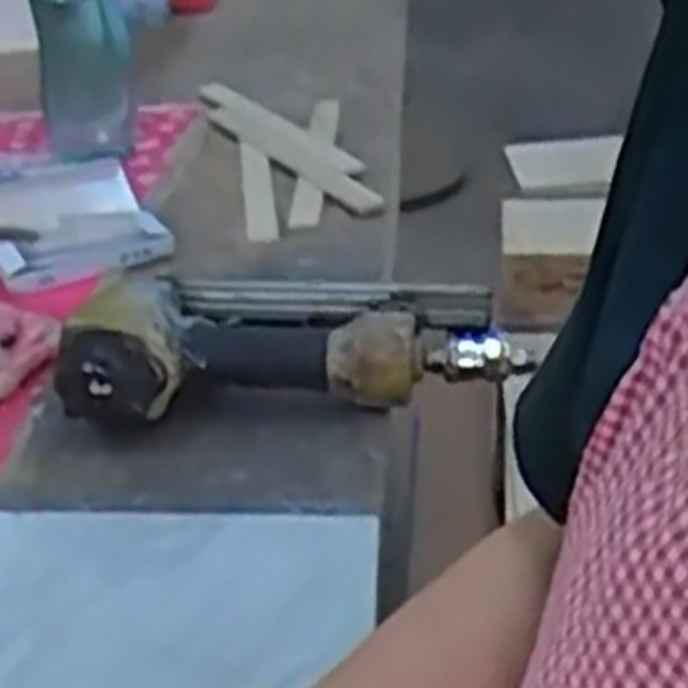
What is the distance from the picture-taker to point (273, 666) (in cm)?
53.0

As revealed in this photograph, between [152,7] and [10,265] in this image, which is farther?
[152,7]

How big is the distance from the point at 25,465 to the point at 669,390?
50.0 centimetres

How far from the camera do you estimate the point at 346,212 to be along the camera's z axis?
973 mm

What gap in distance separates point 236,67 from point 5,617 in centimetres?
109.6

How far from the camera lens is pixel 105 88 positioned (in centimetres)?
110.3

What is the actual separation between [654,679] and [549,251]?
76.2cm

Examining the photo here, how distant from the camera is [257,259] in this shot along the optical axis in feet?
2.96

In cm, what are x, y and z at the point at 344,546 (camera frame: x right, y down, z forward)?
(0.0, 9.4, 59.9)

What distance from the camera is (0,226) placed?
93.2cm

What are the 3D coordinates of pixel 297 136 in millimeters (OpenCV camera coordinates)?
(-41, -176, 1119)

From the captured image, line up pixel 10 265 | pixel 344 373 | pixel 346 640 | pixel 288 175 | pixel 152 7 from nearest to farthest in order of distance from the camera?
pixel 346 640, pixel 344 373, pixel 10 265, pixel 288 175, pixel 152 7

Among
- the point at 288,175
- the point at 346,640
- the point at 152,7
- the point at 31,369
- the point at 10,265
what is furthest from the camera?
the point at 152,7

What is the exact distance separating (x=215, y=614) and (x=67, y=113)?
638mm

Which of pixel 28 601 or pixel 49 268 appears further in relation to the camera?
pixel 49 268

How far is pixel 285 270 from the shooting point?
2.864 feet

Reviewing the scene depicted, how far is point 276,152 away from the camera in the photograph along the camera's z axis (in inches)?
42.81

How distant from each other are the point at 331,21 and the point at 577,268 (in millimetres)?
557

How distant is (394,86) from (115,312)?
557 mm

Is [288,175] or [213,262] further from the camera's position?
[288,175]

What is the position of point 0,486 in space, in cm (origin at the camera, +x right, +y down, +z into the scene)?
(-18.5, 7.6, 67.7)

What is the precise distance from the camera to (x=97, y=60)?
109.4cm

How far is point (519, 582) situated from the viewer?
388 millimetres
